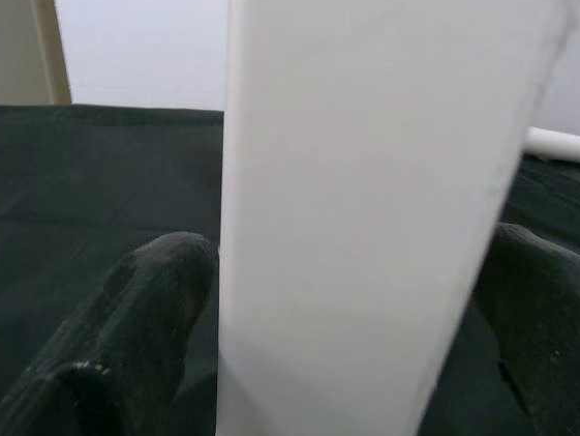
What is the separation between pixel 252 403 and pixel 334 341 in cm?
2.2

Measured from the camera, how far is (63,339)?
62 millimetres

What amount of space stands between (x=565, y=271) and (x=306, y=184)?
4.4 centimetres

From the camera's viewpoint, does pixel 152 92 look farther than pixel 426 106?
Yes

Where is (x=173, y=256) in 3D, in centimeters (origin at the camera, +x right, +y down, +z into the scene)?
(-2.2, 0.7, 8.0)

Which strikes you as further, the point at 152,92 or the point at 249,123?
the point at 152,92

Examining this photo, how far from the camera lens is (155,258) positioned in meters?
0.08

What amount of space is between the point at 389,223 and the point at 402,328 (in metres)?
0.02

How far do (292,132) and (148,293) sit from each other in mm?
35

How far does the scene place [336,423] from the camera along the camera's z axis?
81mm

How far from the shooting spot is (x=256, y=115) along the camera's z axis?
0.199 feet

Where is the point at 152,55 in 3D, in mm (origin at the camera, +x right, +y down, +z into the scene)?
(-157, -186, 473)

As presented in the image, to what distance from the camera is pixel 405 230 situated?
0.07 m

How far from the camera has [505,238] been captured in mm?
78

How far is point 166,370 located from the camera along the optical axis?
0.239 ft

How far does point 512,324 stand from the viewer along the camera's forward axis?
2.95 inches

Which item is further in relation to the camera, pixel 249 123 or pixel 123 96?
pixel 123 96

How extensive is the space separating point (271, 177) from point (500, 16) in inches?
1.51

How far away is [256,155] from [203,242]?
0.04 m

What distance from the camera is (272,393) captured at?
78 mm

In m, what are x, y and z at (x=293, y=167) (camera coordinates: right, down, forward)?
(0.000, -0.008, 0.064)
